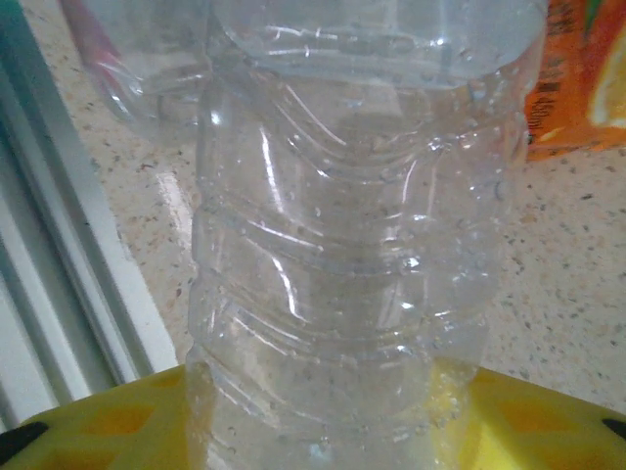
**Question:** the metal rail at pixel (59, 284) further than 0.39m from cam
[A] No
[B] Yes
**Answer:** A

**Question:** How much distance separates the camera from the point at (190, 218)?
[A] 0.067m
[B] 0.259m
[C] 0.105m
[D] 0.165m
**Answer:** D

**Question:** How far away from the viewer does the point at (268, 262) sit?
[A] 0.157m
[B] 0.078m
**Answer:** A

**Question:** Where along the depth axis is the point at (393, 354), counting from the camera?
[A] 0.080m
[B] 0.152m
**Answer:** B

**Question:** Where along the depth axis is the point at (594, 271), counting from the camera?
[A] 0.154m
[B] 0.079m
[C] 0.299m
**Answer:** A

